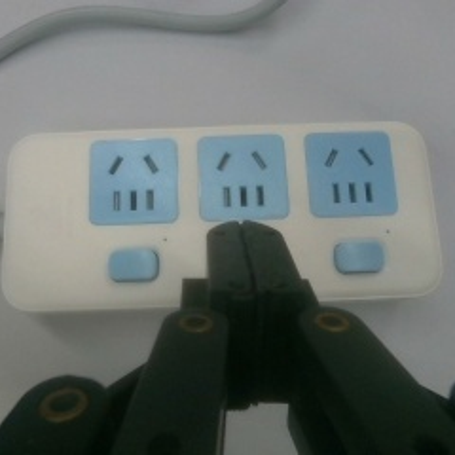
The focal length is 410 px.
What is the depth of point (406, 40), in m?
0.205
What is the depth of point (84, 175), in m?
0.159
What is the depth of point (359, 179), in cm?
15.9
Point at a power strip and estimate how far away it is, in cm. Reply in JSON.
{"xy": [120, 194], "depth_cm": 15.8}
